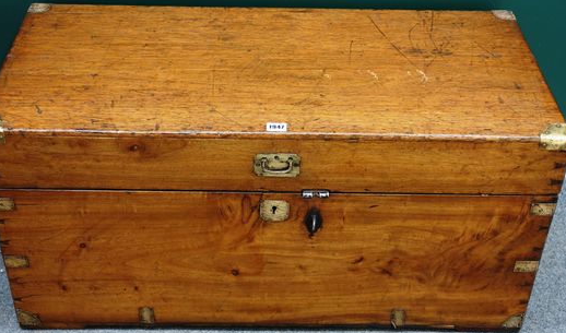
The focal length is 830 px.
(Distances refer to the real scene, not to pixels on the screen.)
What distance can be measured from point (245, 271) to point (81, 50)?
55 centimetres

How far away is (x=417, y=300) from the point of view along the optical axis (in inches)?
67.5

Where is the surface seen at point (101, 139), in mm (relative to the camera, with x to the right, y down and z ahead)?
(-322, -48, 1468)

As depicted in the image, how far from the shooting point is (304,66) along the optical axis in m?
1.64

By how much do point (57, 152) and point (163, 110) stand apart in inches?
8.0

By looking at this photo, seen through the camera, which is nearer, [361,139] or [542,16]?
[361,139]

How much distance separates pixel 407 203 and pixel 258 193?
280mm

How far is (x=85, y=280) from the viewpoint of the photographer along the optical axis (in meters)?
1.67

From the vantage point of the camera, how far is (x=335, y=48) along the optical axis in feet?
5.58

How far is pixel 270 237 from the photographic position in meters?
1.61

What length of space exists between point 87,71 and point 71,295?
46 cm

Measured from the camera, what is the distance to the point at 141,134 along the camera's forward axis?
1465mm

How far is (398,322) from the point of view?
1.75m

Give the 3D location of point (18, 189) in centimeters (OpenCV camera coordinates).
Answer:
(-49, 4, 154)

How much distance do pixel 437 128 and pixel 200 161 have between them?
429mm

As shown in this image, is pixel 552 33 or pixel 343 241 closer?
pixel 343 241

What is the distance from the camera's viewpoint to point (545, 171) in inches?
59.8

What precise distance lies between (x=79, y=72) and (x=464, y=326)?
0.95 m

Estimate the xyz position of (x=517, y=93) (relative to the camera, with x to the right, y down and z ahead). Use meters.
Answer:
(0.45, -0.14, 1.59)

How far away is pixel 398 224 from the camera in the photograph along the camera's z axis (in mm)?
1595
